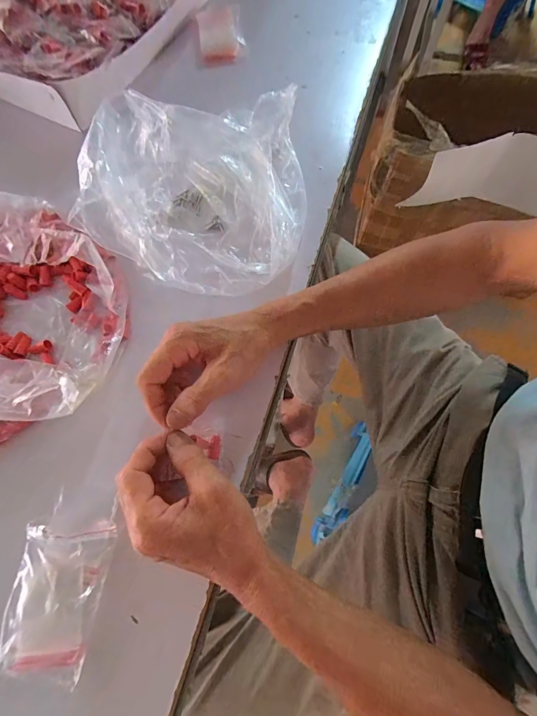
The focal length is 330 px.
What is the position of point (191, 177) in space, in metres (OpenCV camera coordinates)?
(-0.094, -0.220, 0.402)

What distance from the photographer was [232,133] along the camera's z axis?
15.23 inches

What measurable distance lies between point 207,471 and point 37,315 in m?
0.273

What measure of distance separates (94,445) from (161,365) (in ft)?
0.425

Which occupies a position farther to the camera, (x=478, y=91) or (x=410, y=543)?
(x=478, y=91)

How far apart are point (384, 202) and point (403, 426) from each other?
71.3 cm

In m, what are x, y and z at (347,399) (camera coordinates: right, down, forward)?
(0.265, 0.137, 1.101)

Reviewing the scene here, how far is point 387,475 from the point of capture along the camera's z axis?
44.1 cm

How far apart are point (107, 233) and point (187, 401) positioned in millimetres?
176

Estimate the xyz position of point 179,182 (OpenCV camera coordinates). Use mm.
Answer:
(-109, -215, 404)

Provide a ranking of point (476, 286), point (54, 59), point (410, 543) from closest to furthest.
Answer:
point (476, 286)
point (410, 543)
point (54, 59)

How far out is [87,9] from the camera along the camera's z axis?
0.437 meters

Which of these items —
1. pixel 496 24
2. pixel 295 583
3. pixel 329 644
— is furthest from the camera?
pixel 496 24

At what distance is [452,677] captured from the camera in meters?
0.245

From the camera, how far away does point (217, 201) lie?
399 mm

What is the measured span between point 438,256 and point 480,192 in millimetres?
659

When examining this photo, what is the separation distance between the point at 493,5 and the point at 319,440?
7.017ft

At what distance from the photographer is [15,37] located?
16.72 inches

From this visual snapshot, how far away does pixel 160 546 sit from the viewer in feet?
0.720

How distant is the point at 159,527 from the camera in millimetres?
221

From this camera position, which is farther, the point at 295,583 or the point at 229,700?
the point at 229,700

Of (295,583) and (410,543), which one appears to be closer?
(295,583)

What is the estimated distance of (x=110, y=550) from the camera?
0.931 ft
